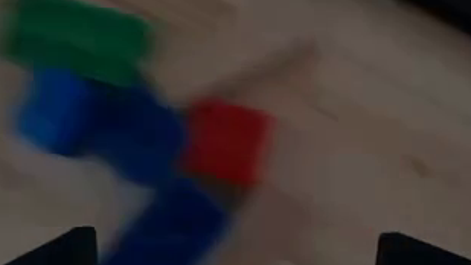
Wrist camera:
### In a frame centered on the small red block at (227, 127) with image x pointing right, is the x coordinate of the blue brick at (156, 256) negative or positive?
negative

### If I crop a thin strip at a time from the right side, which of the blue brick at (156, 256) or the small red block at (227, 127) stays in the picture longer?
the blue brick

